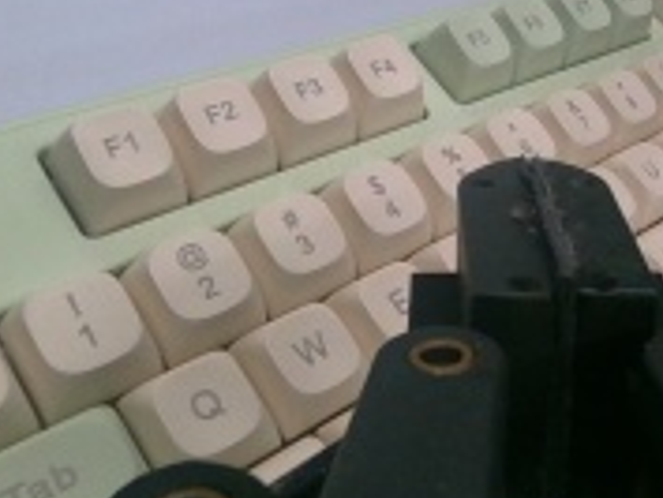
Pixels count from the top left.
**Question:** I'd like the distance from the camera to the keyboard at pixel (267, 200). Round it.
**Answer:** It's 15 centimetres away.

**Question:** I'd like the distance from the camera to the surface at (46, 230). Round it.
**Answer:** It's 14 centimetres away.

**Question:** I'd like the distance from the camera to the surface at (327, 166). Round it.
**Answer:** It's 16 centimetres away.

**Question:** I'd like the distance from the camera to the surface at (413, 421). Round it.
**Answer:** It's 6 centimetres away.

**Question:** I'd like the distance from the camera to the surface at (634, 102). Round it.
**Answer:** It's 18 centimetres away.

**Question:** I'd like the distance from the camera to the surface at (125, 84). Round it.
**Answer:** It's 20 centimetres away.

